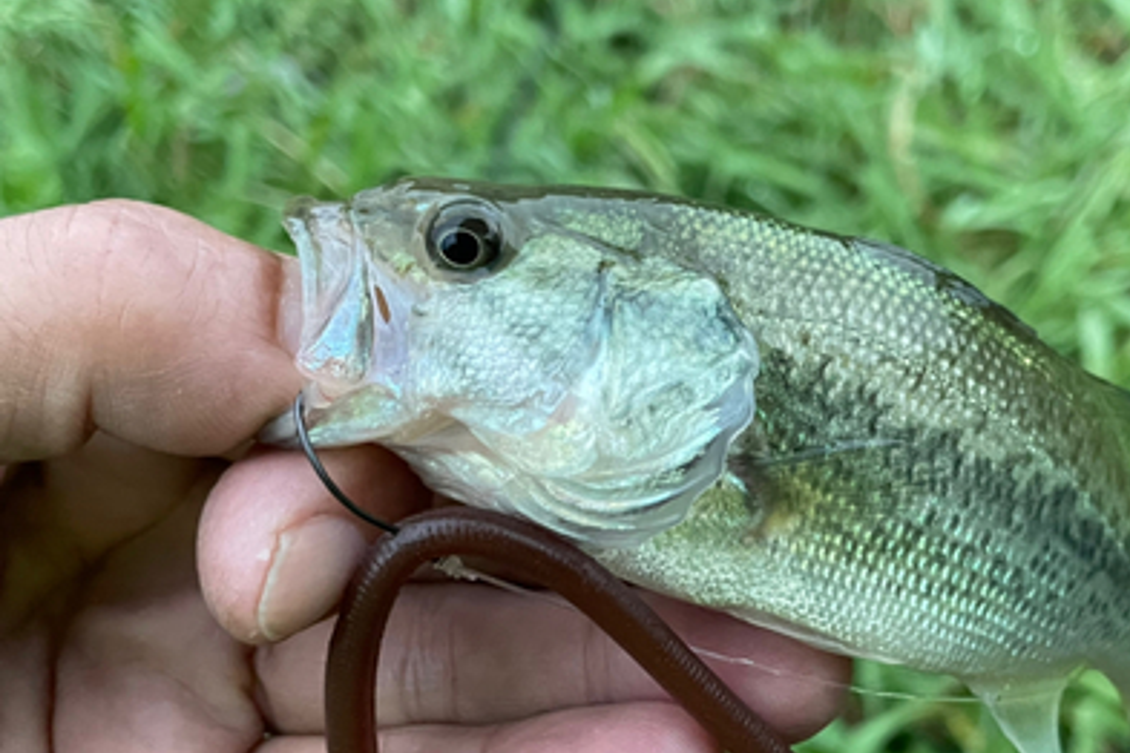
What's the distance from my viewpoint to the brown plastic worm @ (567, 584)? 7.3 inches
